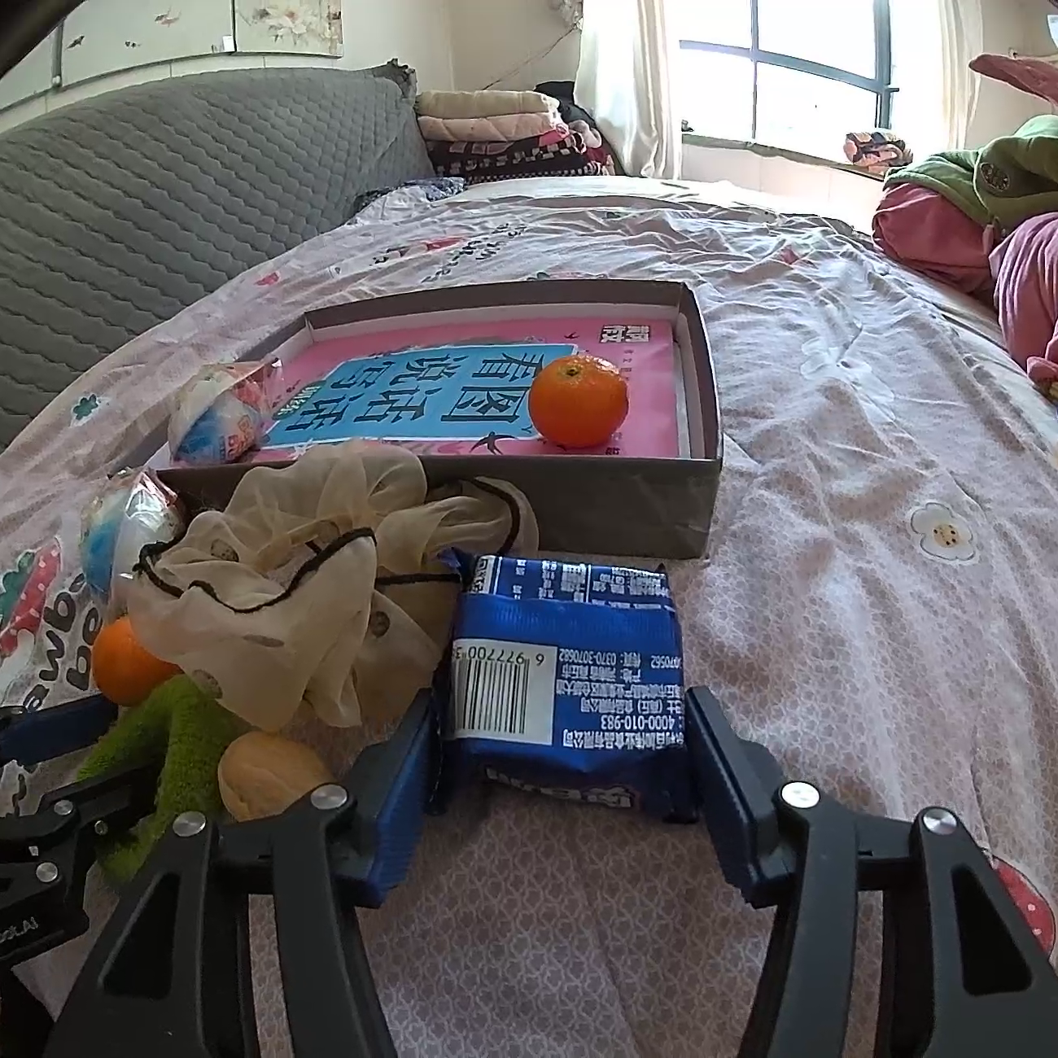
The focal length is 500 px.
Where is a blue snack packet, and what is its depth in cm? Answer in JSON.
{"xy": [564, 680], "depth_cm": 10.3}
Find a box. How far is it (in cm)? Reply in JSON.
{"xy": [686, 487], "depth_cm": 14.5}
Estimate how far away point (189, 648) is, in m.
0.094
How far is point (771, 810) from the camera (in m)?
0.071
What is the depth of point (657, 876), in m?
0.096
